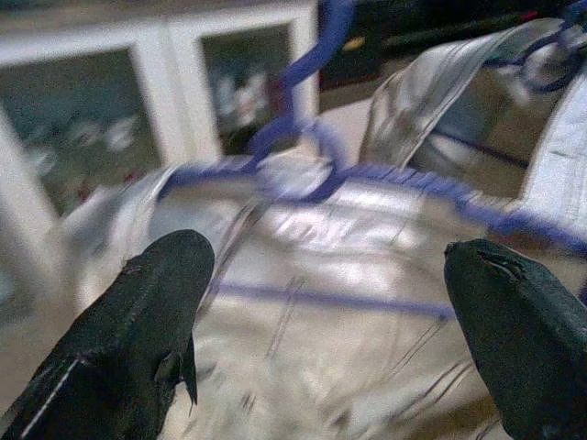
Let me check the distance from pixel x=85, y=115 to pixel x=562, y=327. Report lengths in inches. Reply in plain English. The 3D distance between pixel x=85, y=115 and pixel x=562, y=327 comes to 38.4 inches.
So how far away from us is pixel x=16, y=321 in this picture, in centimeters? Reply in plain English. The camera sees pixel x=16, y=321 at a depth of 87.2 centimeters.
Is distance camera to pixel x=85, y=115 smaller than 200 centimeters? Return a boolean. true
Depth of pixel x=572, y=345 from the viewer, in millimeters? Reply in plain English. Relative to the camera, pixel x=572, y=345 sits at a depth of 62 millimeters.
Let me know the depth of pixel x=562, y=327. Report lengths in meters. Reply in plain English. Seen from the camera, pixel x=562, y=327 lies at a depth of 0.063 meters.
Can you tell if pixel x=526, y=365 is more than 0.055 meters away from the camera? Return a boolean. true
